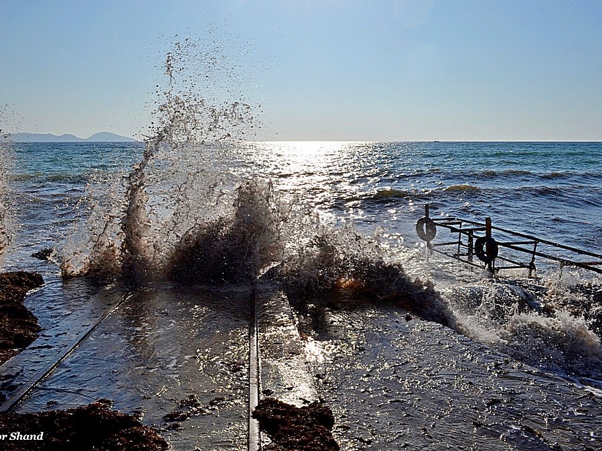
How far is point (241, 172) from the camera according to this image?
116 ft

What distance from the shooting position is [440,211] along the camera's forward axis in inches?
739

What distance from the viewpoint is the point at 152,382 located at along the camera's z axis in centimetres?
339

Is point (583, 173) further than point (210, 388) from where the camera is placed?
Yes

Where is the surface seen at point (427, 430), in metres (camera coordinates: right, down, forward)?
(0.82, 1.33, 3.10)

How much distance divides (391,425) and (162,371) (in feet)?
5.57

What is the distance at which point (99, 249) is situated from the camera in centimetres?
710

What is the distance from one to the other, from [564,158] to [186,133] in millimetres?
52491

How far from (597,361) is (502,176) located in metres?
28.9

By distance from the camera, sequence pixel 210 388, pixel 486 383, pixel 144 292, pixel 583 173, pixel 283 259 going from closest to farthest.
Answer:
pixel 210 388 < pixel 486 383 < pixel 144 292 < pixel 283 259 < pixel 583 173

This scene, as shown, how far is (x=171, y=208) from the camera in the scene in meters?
7.95

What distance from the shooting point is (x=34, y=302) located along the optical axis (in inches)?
213

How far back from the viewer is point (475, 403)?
3522mm

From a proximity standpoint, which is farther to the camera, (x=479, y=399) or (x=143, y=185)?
(x=143, y=185)

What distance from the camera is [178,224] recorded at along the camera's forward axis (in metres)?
7.60

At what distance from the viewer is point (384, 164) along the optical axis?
44.0 meters

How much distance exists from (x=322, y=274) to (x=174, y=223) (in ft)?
8.52

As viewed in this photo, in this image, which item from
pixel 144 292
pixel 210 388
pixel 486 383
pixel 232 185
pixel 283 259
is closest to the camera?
pixel 210 388

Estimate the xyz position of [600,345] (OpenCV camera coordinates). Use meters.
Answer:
(3.24, 1.30, 5.19)

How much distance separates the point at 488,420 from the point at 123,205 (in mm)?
6120

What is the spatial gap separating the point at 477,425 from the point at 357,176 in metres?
28.9

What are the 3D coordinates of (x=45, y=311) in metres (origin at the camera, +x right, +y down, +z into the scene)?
(-2.72, 0.92, 5.07)

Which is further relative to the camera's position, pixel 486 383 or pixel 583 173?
pixel 583 173
